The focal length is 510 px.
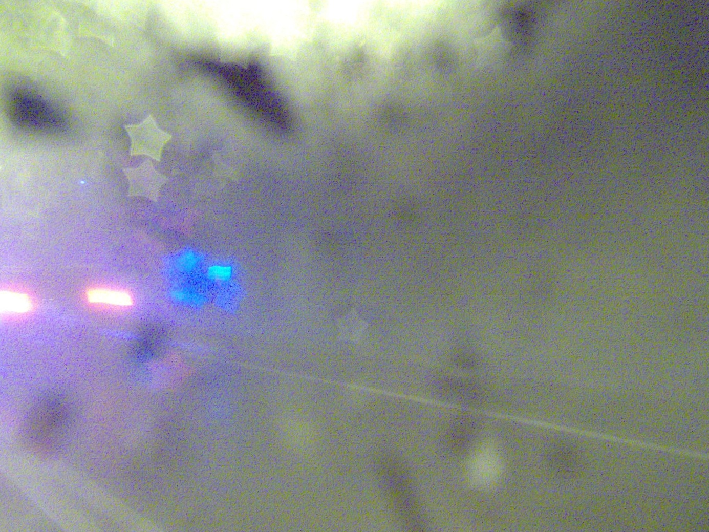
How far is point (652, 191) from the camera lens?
5.71 metres

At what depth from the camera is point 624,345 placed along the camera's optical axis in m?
5.78

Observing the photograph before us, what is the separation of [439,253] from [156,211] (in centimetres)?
910

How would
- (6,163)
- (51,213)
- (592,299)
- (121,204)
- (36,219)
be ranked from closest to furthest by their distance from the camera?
(592,299) < (121,204) < (6,163) < (51,213) < (36,219)

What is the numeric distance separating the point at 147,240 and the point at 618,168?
40.6ft

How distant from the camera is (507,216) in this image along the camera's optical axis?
6.98 meters

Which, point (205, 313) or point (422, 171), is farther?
point (205, 313)

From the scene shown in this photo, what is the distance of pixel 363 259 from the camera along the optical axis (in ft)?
28.8

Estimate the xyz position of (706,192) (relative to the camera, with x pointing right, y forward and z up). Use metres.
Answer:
(3.80, 5.33, 0.77)

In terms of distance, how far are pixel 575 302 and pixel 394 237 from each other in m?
3.08

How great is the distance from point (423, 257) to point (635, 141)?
331 cm

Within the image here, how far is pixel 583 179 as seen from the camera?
624 centimetres

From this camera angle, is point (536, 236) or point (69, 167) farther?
point (69, 167)

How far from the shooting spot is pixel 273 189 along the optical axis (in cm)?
1040

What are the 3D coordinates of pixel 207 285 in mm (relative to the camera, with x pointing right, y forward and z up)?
(-3418, 12118, -442)

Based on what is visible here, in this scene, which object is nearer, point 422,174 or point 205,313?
point 422,174

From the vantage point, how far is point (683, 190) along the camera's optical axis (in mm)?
5495

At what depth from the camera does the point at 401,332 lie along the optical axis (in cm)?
804

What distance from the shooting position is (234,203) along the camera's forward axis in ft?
37.5

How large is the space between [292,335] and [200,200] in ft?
15.0

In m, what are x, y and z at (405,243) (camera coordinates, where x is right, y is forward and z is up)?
(0.83, 8.16, 0.34)

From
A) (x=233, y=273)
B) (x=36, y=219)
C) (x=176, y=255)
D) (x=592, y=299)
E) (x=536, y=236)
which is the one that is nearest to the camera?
(x=592, y=299)

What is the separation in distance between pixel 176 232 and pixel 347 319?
6.53 m
